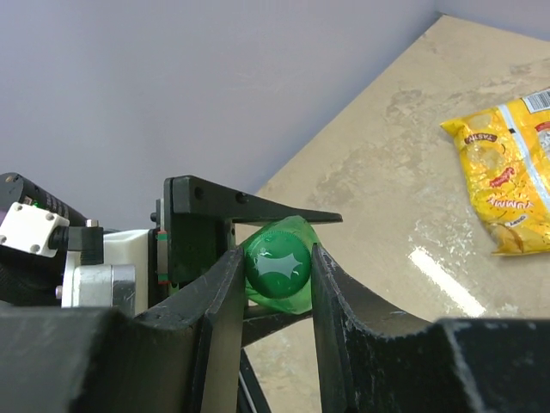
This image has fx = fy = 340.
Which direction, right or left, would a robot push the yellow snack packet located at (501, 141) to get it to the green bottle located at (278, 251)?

left

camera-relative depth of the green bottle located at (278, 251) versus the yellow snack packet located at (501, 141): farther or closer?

closer

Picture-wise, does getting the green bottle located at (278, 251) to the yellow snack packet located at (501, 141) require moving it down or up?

up

